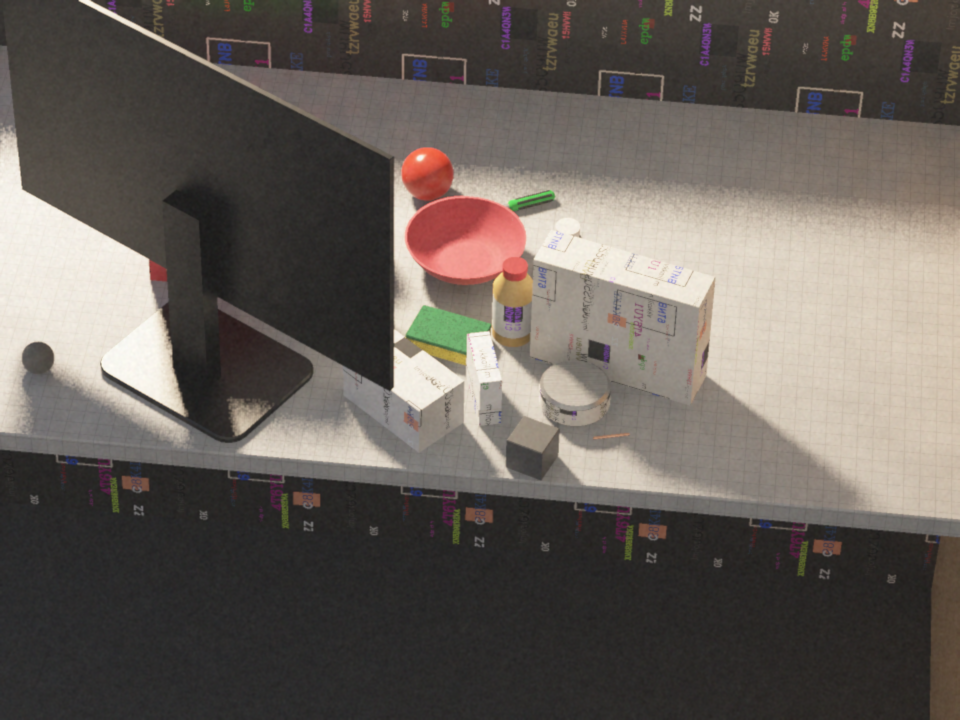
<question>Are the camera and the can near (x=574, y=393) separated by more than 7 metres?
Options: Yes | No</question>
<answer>No</answer>
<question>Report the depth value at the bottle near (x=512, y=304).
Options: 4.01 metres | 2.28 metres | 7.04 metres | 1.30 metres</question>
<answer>4.01 metres</answer>
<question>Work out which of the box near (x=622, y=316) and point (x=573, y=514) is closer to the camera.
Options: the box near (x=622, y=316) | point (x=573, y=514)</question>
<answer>the box near (x=622, y=316)</answer>
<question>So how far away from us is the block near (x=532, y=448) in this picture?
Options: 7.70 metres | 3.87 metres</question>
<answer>3.87 metres</answer>
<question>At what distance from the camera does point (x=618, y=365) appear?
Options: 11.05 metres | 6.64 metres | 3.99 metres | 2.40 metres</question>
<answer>3.99 metres</answer>
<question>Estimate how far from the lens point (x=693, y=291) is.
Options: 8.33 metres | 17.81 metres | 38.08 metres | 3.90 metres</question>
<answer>3.90 metres</answer>
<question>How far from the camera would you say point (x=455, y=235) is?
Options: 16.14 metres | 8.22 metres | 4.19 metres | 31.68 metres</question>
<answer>4.19 metres</answer>
